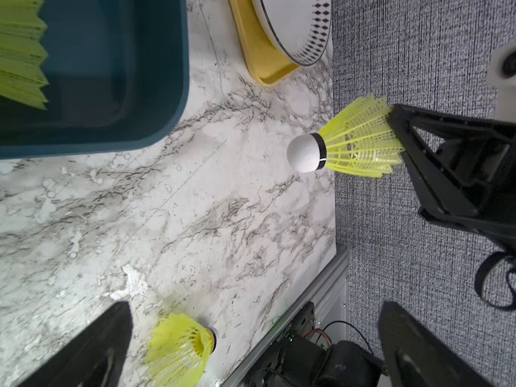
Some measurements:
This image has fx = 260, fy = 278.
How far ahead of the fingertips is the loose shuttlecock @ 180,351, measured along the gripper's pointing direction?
Something like 3.7 in.
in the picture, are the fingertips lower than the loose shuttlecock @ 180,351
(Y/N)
N.
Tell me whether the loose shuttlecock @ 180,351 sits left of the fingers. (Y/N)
Y
